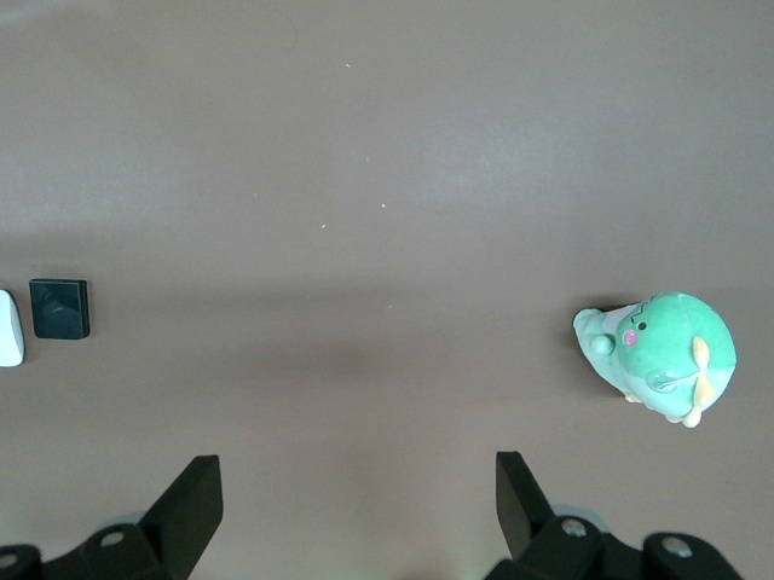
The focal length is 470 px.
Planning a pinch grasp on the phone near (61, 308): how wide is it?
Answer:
0.076 m
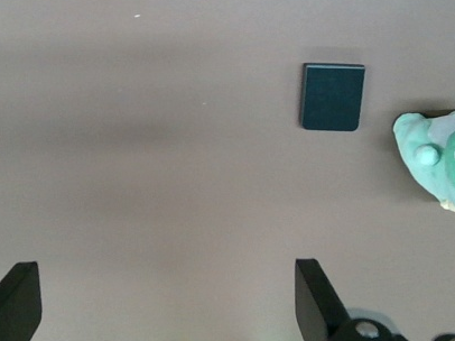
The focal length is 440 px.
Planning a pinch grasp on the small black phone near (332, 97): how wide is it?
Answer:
0.076 m
